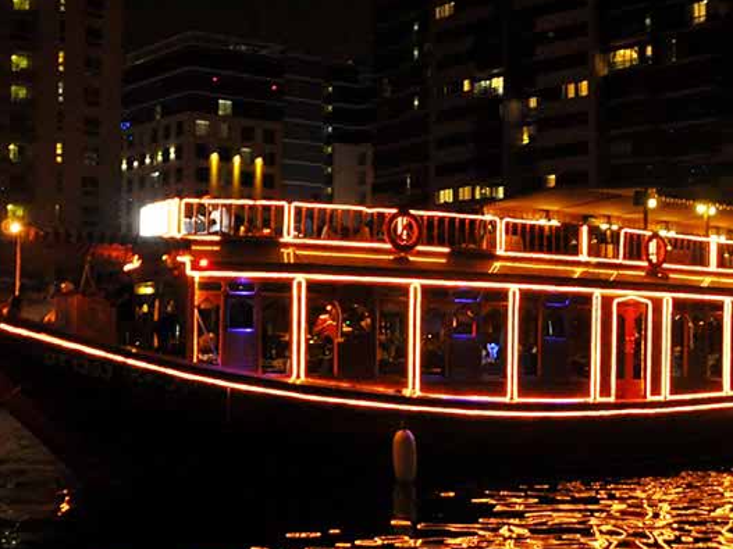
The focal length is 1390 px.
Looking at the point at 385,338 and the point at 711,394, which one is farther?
the point at 711,394

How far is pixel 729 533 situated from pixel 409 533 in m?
4.00

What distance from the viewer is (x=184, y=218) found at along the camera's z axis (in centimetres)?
1910

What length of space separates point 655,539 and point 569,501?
3.60 metres

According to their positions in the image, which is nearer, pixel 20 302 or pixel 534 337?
pixel 20 302

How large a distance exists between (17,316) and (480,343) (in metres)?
7.66

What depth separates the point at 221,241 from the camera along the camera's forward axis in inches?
732

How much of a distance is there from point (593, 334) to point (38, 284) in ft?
201

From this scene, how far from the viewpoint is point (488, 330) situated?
72.0 feet

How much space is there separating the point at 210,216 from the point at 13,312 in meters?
3.21

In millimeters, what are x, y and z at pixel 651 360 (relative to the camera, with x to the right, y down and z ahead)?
(5043, 1526, 24446)

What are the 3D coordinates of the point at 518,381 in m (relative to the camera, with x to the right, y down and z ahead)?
(2.39, 1.69, 21.85)

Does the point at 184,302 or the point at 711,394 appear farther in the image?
the point at 711,394

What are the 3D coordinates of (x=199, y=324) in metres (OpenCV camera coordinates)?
(-2.29, 0.69, 19.12)

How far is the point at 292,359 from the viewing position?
1945 centimetres

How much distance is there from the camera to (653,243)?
23805 millimetres

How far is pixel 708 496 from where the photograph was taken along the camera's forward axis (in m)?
20.9

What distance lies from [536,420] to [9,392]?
8.23m

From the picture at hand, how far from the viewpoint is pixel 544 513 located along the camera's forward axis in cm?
1900

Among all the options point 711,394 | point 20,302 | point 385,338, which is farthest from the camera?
point 711,394

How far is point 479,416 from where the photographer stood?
2077 centimetres

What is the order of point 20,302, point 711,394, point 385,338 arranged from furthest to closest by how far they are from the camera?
point 711,394
point 385,338
point 20,302

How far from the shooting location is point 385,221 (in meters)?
20.2
